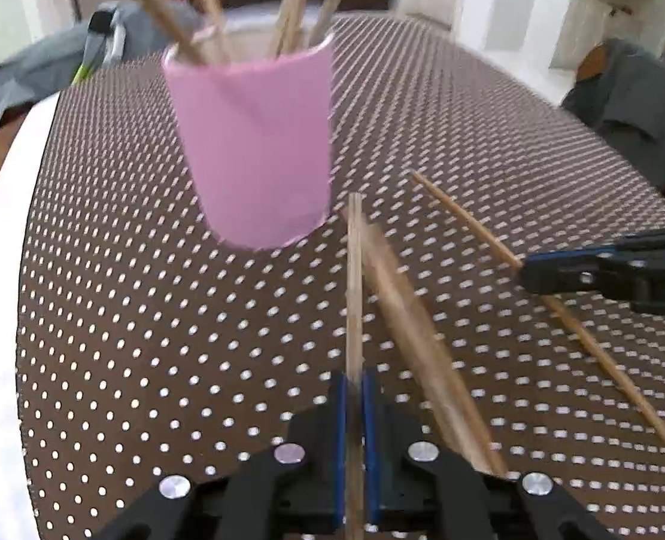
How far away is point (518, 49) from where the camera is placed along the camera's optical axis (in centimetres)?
246.8

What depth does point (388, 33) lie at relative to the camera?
45.5 centimetres

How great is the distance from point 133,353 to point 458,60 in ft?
1.61

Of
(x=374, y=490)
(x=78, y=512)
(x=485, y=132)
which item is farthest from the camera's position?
(x=485, y=132)

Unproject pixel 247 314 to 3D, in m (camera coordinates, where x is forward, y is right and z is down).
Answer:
(0.178, -0.042, 0.022)

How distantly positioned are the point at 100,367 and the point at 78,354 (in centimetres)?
1.9

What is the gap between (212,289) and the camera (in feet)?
0.61

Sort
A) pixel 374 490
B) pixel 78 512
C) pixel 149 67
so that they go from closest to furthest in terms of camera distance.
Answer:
pixel 374 490, pixel 78 512, pixel 149 67

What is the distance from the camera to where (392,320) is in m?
0.17

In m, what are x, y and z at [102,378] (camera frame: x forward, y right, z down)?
(0.152, -0.116, 0.053)

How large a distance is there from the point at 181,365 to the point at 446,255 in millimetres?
153

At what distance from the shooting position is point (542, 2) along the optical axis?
2.02 metres

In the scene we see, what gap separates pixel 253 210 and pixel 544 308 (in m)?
0.17

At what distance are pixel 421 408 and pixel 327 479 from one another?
0.10m

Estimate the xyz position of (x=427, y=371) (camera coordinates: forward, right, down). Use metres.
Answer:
(0.152, 0.041, 0.044)

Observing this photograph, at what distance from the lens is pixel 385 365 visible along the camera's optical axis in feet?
0.54

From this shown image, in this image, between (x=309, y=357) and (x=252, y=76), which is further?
(x=309, y=357)

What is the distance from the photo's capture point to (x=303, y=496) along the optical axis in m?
0.06

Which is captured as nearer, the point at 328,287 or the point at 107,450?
the point at 107,450

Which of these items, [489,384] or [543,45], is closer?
[489,384]

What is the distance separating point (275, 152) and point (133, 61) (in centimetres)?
43.4

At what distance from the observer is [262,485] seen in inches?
2.41

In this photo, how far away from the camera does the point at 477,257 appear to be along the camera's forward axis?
0.666 ft
